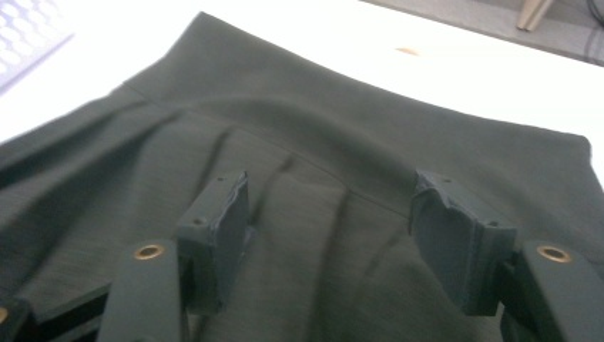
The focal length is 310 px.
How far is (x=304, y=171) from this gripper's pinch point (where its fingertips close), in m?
0.134

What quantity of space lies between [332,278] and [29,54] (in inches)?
14.77

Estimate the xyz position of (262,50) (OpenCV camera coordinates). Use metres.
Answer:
(-0.040, -0.123, 0.316)

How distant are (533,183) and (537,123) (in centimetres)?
6.7

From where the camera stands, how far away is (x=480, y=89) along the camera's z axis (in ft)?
0.975

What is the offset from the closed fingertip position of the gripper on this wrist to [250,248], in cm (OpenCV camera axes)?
(-4.4, 4.7, 10.1)

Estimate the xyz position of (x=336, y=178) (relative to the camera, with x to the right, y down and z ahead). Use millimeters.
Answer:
(28, 6, 244)

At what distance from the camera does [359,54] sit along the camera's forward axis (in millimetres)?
326

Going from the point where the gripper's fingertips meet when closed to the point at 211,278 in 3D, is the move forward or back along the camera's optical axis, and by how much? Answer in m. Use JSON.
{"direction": "back", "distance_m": 0.041}

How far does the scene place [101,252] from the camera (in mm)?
213

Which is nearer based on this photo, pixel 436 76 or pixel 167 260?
pixel 167 260

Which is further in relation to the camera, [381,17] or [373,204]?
[381,17]

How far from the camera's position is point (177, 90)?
29.4cm

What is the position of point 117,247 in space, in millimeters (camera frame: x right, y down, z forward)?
(-128, 53, 215)

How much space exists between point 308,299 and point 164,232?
4.37 inches

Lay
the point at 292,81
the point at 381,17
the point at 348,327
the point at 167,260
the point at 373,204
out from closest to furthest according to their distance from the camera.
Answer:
1. the point at 167,260
2. the point at 348,327
3. the point at 373,204
4. the point at 292,81
5. the point at 381,17

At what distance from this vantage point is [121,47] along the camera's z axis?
0.341m

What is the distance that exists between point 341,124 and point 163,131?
0.154m

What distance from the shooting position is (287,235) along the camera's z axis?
21.7cm

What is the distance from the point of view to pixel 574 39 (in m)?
1.332

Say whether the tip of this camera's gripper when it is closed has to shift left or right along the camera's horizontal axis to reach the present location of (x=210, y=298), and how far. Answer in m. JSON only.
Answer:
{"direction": "left", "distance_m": 0.030}

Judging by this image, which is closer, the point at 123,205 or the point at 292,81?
the point at 123,205

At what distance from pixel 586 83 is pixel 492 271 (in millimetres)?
373

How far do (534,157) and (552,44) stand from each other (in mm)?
1482

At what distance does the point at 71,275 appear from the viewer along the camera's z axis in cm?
20.5

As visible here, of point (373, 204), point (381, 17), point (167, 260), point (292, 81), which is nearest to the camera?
point (167, 260)

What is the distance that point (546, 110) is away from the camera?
28.2 centimetres
